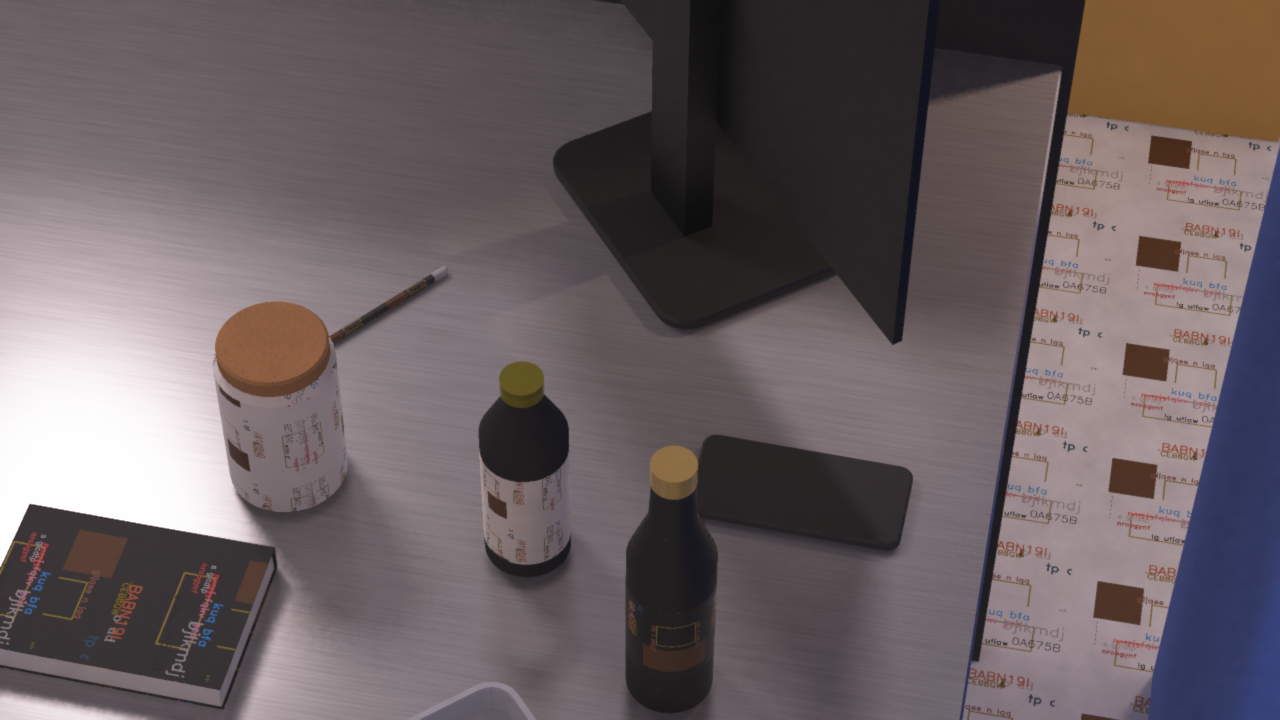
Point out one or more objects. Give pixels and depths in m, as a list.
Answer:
- jar (280, 406): 1.981 m
- monitor (799, 129): 2.034 m

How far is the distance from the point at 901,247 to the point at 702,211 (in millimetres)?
312

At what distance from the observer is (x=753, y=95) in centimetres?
208.7

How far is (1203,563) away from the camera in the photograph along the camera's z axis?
255.8 cm

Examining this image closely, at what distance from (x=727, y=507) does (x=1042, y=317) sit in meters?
1.345

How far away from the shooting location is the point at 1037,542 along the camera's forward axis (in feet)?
10.259

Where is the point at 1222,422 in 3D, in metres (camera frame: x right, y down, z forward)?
(0.522, 0.056, 2.591)

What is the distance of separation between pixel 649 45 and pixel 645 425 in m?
0.412

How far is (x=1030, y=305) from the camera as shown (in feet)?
8.557

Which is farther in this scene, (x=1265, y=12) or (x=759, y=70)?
(x=1265, y=12)

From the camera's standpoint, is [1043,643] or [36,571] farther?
[1043,643]

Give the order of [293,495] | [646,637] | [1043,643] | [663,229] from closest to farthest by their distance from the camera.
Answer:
[646,637] → [293,495] → [663,229] → [1043,643]

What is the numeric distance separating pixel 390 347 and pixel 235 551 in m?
0.234

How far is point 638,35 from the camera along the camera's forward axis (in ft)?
7.907

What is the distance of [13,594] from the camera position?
1995mm

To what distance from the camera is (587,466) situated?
210.4 centimetres

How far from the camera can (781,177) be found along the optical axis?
209.5 centimetres

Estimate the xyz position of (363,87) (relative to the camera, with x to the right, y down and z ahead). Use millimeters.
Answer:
(-226, -223, 2367)
